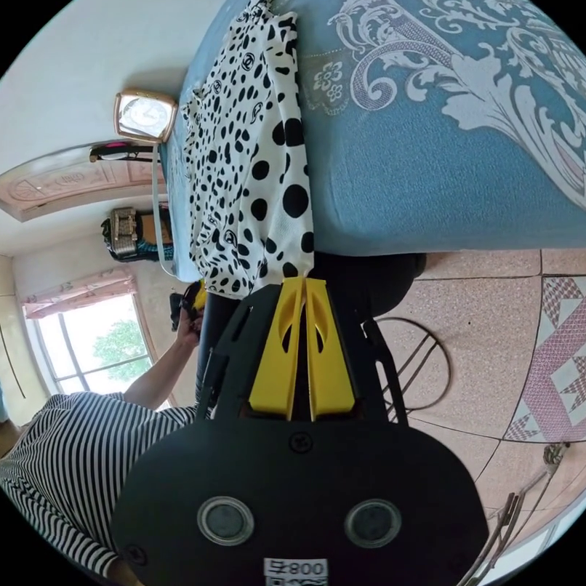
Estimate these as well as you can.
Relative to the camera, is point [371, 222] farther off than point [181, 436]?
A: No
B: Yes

B

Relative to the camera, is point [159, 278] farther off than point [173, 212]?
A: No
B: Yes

B

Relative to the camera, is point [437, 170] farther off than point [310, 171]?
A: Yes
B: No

B

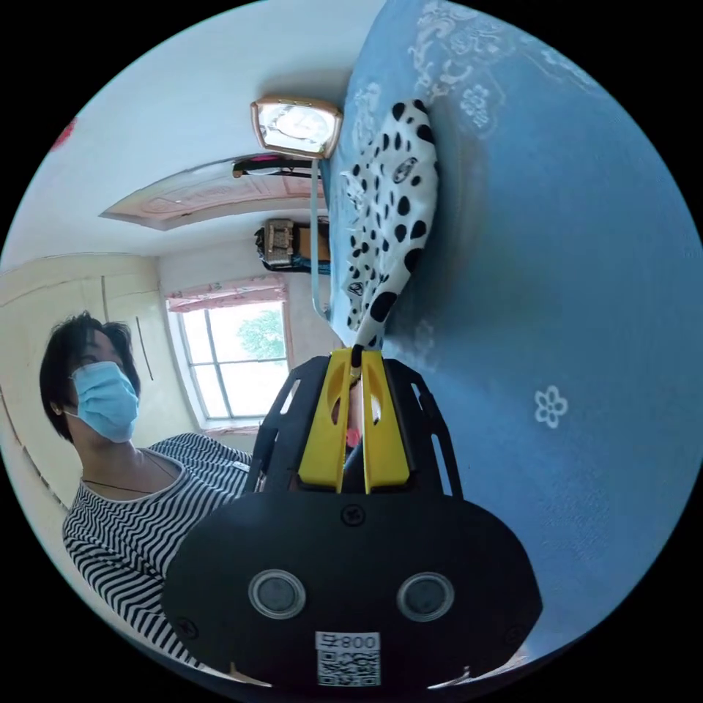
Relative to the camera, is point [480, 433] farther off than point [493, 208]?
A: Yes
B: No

A

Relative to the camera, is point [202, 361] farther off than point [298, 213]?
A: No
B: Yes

B

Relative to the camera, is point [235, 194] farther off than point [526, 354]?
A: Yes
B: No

A

